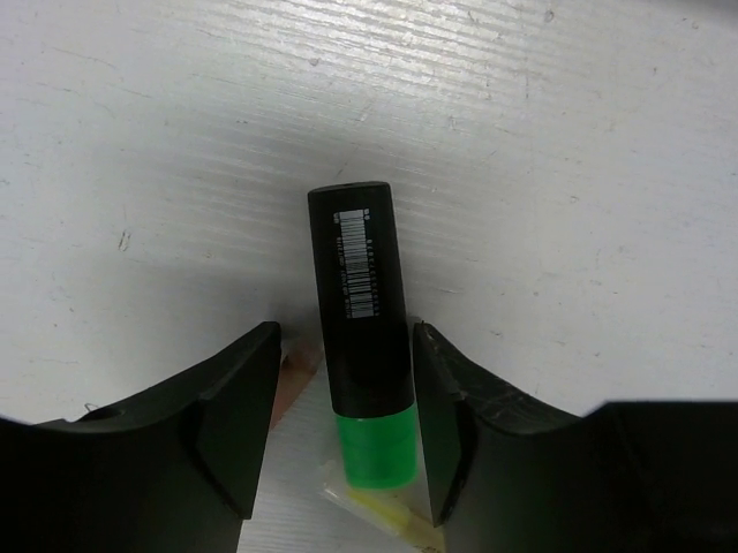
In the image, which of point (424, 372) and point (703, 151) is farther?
point (703, 151)

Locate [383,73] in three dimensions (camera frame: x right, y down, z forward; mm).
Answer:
(6, -58, 125)

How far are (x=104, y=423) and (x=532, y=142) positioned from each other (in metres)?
0.127

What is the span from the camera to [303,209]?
0.137m

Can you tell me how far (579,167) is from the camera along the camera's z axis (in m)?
0.136

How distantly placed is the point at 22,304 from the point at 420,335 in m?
0.128

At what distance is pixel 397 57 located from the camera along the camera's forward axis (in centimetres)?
12.4

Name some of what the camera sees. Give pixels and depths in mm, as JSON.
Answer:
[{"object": "green cap", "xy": [378, 451], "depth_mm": 135}]

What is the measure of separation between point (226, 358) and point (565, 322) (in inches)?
4.45

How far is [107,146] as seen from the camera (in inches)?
5.07

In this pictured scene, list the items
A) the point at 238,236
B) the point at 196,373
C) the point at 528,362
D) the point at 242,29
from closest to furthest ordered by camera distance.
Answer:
1. the point at 196,373
2. the point at 242,29
3. the point at 238,236
4. the point at 528,362

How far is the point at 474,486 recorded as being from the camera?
6.7cm

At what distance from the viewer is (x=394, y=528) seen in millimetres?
183

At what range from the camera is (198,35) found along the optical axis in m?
0.120

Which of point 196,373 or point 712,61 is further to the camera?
point 712,61

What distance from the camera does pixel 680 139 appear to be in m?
0.135

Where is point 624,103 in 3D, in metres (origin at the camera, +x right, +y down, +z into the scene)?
(0.077, -0.052, 0.130)

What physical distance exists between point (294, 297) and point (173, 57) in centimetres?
7.7
